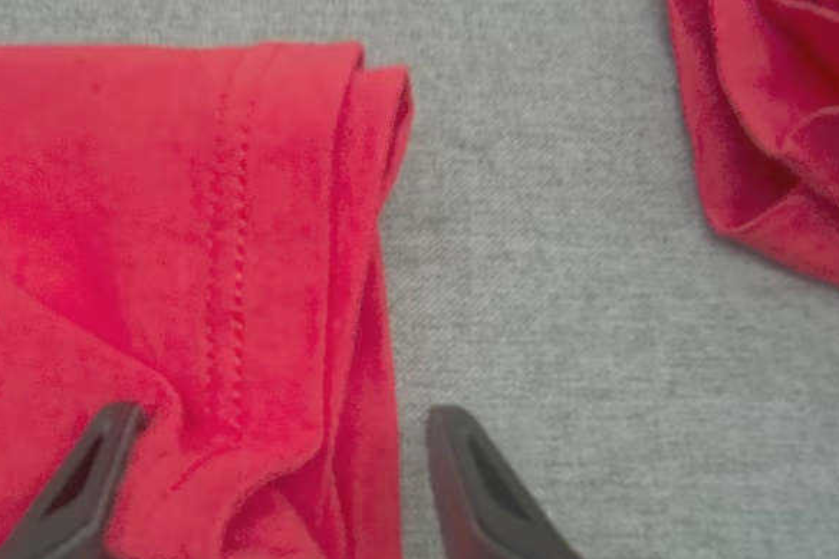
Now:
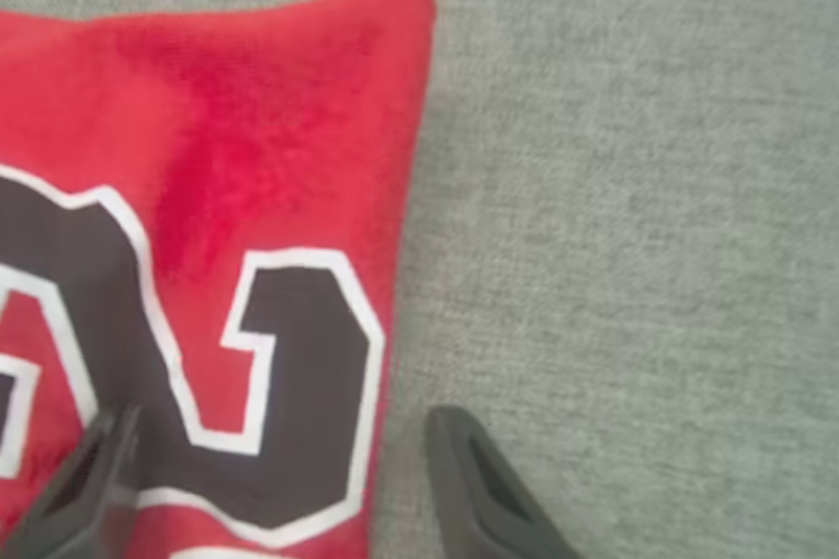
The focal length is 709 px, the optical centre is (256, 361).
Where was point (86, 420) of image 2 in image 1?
moved
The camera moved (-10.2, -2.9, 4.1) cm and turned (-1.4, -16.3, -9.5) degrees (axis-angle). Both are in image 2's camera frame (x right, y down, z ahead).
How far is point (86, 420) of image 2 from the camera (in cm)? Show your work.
Same point in image 1: it moved, so can't triangulate
Depth ≈ 9.6 cm
